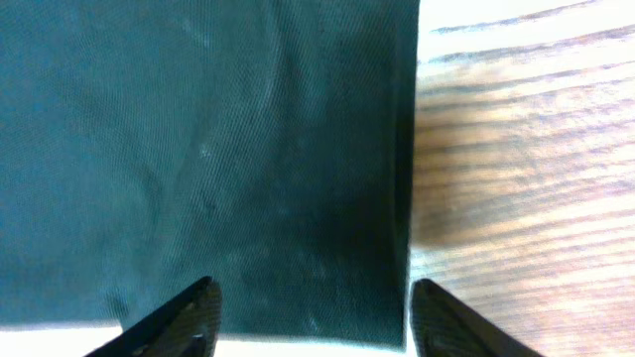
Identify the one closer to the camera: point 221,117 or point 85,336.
Point 221,117

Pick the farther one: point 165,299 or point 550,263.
Point 165,299

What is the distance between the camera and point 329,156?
Roughly 10.7 cm

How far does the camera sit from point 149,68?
Roughly 11.1 cm

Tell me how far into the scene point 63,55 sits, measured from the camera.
Roughly 11.5 cm

